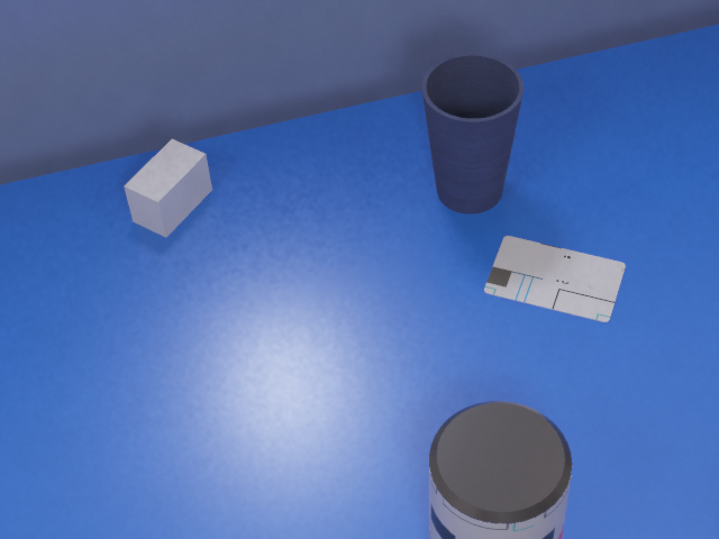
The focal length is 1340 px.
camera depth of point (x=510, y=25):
1.186 metres
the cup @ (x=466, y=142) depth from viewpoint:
0.883 metres
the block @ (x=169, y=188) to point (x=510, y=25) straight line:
0.404 metres
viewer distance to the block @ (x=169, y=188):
0.927 metres
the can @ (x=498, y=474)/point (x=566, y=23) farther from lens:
point (x=566, y=23)
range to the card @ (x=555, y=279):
0.906 metres
